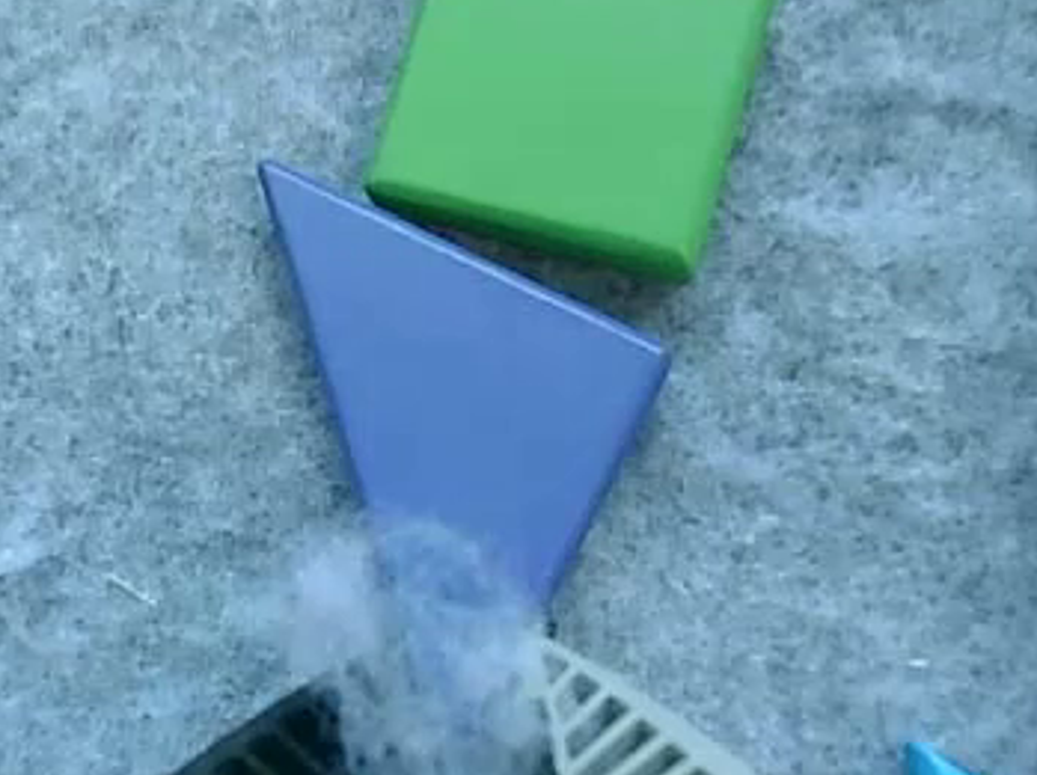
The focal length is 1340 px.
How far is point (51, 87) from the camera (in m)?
0.149
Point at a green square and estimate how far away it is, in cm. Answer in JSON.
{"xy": [574, 72], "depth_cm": 13.3}
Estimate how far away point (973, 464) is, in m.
0.134
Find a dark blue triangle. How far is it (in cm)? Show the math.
Pixel: (470, 381)
Edges: (354, 483), (473, 257)
Size in the image = √((473 − 354)² + (483 − 257)²) = 255 px
Physical size ≈ 2.5 cm
Distance from the camera = focal length × physical size / size in the image = 1340 × 2.5 / 255 = 13.1 cm
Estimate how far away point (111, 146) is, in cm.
14.7
